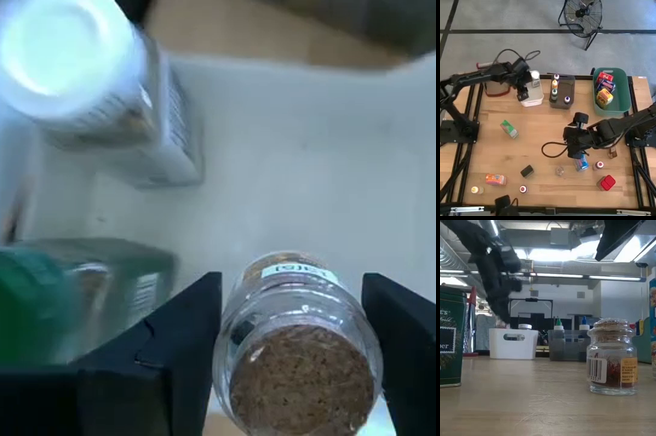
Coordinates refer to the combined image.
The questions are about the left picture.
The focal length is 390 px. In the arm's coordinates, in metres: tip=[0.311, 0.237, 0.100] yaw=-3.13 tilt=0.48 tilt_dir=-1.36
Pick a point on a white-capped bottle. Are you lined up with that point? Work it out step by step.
White-capped bottle: at (82, 73)
Spot straight below the gripper: (290, 290)
Gap right in the picture ≈ -0.059 m
Gap up in the picture ≈ 0.062 m
Picture right, in the arm's axes = (cos(yaw), sin(yaw)) = (cos(-3.13), sin(-3.13)) = (-1.000, -0.012)
Picture up, in the arm's axes = (-sin(yaw), cos(yaw)) = (0.012, -1.000)
Move = gap right * picture right + gap up * picture up = -0.059 * (-1.000, -0.012) + 0.062 * (0.012, -1.000) = (0.060, -0.061) m
Goal = tip + move = (0.311, 0.237) + (0.060, -0.061) = (0.371, 0.176) m
Distance to move = sqrt(0.060^2 + (-0.061)^2) = 0.086 m
Lined up (within 0.02 m)? 0.086 >= 0.02, so no
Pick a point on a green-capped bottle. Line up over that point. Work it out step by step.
Green-capped bottle: at (21, 302)
Spot straight below the gripper: (290, 290)
Gap right in the picture ≈ -0.075 m
Gap up in the picture ≈ -0.003 m
Picture right, in the arm's axes = (cos(yaw), sin(yaw)) = (cos(-3.13), sin(-3.13)) = (-1.000, -0.012)
Picture up, in the arm's axes = (-sin(yaw), cos(yaw)) = (0.012, -1.000)
Move = gap right * picture right + gap up * picture up = -0.075 * (-1.000, -0.012) + (-0.003) * (0.012, -1.000) = (0.075, 0.004) m
Goal = tip + move = (0.311, 0.237) + (0.075, 0.004) = (0.386, 0.241) m
Distance to move = sqrt(0.075^2 + 0.004^2) = 0.075 m
Already lined up (within 0.02 m)? 0.075 >= 0.02, so no
